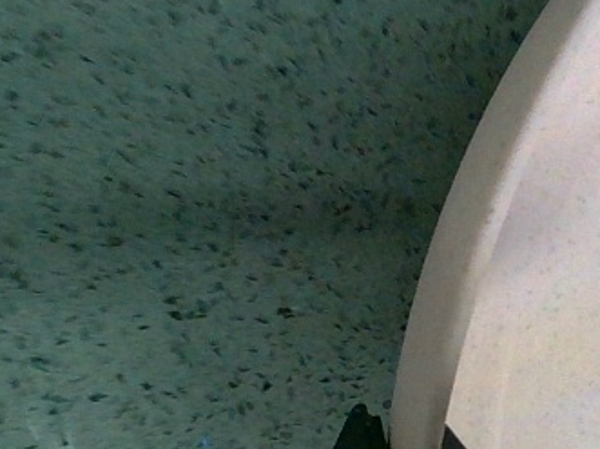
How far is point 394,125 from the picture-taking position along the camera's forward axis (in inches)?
6.25

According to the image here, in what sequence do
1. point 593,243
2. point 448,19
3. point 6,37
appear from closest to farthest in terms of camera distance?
point 593,243, point 6,37, point 448,19

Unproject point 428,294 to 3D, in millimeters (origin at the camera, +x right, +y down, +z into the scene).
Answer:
(15, 8, 81)

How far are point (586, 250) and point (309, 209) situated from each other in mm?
58

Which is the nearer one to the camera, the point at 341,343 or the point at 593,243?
the point at 593,243

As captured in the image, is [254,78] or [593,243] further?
[254,78]

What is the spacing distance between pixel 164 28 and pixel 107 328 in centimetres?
6.1

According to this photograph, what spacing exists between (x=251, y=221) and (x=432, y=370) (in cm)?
7.9

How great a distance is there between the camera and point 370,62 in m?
0.158

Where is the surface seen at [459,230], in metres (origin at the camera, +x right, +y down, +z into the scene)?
(0.017, 0.001, 0.078)

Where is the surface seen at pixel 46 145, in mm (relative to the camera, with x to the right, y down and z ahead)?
(-49, -15, 143)

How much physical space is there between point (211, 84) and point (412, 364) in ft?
0.287

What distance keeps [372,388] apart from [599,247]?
0.059 metres

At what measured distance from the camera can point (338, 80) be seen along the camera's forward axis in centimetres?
15.6

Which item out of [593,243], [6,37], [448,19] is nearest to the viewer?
[593,243]

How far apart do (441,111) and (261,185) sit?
1.71 inches

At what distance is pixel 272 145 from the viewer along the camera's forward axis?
15.3cm

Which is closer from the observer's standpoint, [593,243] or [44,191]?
[593,243]

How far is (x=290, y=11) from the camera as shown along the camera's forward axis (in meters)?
0.154

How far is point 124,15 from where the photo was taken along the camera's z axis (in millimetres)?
147

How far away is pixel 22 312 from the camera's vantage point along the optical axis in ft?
0.464

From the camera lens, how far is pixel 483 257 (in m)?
0.077

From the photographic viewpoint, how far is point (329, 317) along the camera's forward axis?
0.155 metres
